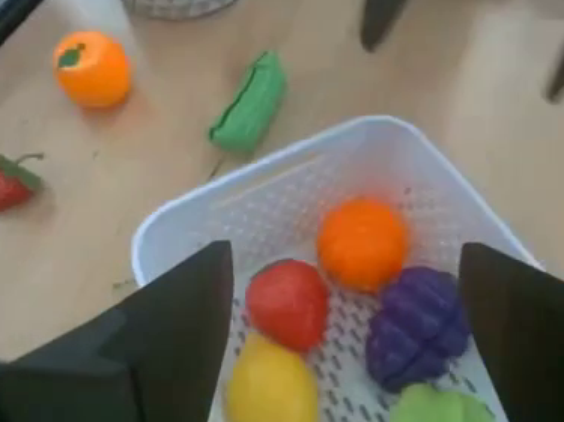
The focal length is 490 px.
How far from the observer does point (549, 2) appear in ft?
1.34

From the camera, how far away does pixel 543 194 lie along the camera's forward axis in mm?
315

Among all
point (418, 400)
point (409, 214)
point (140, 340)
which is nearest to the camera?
point (140, 340)

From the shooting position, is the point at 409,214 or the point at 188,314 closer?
the point at 188,314

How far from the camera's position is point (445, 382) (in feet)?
0.78

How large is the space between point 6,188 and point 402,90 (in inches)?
11.21

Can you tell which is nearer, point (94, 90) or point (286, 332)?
point (286, 332)

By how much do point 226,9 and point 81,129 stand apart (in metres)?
0.17

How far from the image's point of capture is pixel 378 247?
260 millimetres

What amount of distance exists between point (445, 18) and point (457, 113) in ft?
0.35

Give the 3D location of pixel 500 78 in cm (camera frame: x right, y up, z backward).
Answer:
(16.9, 10.3, -36.7)

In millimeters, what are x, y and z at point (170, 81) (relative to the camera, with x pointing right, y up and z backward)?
(-88, 103, -385)

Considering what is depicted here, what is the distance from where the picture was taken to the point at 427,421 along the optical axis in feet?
0.71

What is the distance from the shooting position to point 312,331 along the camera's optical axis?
9.59 inches

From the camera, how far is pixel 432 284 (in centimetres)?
24.0

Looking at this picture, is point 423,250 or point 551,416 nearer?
point 551,416

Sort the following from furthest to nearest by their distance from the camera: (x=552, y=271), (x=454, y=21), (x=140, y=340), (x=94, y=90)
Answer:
(x=454, y=21)
(x=94, y=90)
(x=552, y=271)
(x=140, y=340)

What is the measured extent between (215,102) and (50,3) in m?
0.21

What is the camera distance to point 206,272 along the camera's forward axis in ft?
0.29

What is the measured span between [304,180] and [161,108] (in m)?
0.17

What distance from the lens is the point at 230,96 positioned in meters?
0.37

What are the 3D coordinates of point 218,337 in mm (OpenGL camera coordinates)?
(-13, -25, -100)

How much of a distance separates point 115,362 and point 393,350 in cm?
20.2
